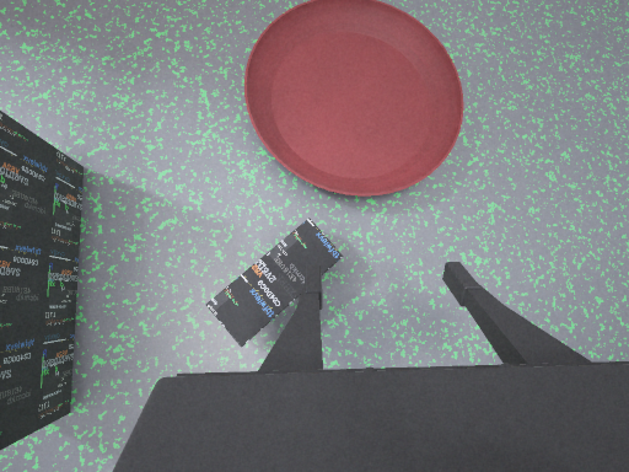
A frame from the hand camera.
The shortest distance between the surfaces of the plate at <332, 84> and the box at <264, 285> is 0.027 m.
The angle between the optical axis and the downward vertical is 13°.
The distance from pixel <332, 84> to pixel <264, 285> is 0.188 m.
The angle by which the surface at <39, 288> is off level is 90°.
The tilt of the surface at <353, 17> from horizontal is 36°.
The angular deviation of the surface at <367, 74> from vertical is 90°.
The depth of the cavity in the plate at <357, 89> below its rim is 0.017 m.
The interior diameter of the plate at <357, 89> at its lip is 0.182 m.
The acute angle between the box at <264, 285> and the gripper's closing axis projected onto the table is 40°.
